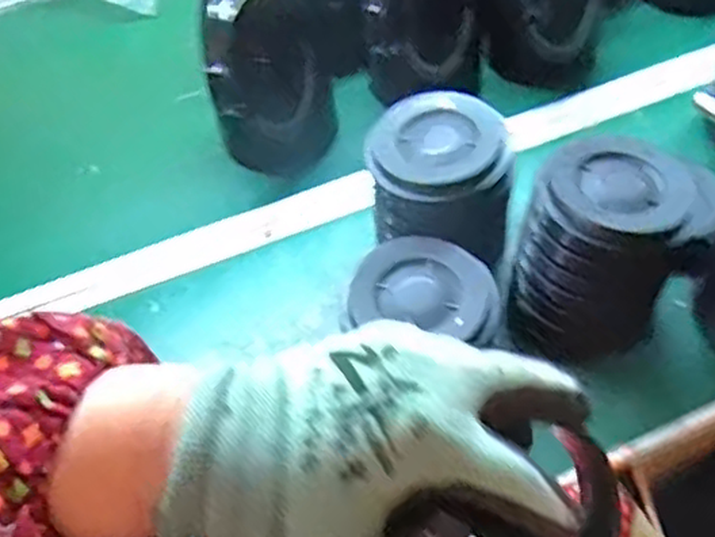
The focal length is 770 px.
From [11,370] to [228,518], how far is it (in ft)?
0.299

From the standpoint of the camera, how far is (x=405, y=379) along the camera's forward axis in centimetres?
24.7

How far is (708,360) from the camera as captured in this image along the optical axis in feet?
2.102

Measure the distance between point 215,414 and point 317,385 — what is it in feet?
0.116

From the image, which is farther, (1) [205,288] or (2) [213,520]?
(1) [205,288]

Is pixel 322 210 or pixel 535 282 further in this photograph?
pixel 322 210

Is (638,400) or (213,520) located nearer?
(213,520)

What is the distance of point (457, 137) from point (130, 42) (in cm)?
51.0

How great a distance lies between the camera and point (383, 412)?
23.8 cm

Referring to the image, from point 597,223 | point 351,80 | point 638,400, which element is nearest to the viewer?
point 597,223

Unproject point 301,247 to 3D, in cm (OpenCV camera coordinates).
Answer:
(-5.6, -2.1, 77.4)

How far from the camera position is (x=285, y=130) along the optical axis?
0.818 metres

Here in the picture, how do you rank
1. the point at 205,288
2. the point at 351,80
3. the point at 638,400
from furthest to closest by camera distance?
1. the point at 351,80
2. the point at 205,288
3. the point at 638,400

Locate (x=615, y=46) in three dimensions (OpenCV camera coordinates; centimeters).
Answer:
(32.0, -27.4, 94.4)

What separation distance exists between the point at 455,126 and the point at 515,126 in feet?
0.506

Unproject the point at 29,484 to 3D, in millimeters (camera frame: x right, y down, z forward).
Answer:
(-105, 69, 252)

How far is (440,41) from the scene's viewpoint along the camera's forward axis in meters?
0.828

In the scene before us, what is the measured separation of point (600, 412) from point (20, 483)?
47.9 cm

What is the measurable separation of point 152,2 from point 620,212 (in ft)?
2.361

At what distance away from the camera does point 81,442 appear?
0.855 feet

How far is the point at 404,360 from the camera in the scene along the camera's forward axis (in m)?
0.254

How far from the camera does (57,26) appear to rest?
0.985 meters

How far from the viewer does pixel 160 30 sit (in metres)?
0.990
